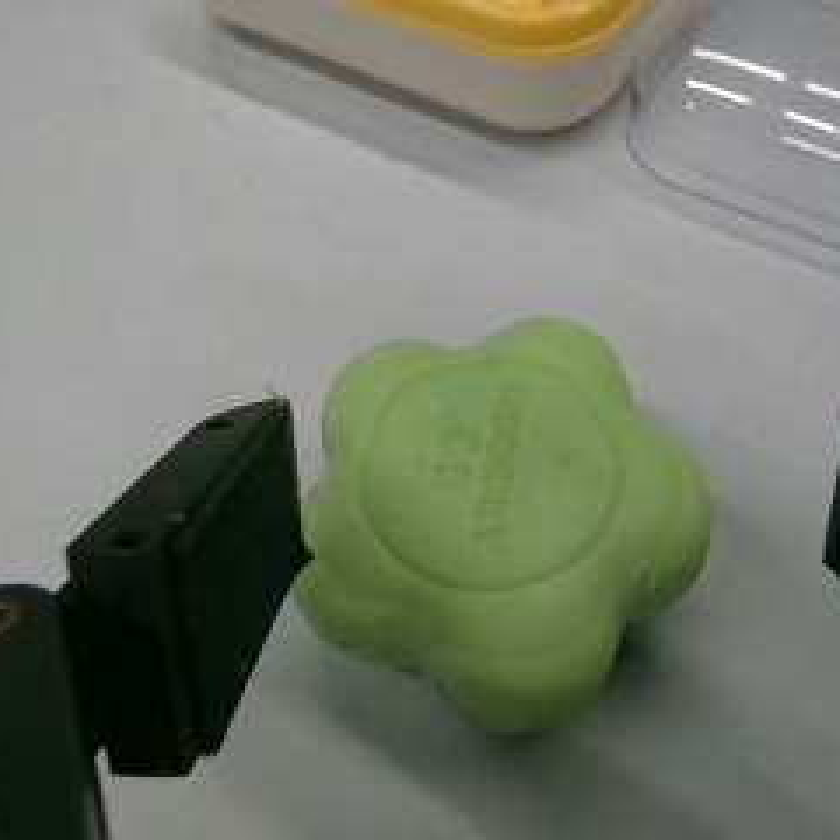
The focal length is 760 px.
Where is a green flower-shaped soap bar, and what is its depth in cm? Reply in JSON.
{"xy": [509, 509], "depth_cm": 10.7}
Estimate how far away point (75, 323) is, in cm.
17.1
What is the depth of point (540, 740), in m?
0.125
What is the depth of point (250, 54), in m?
0.217
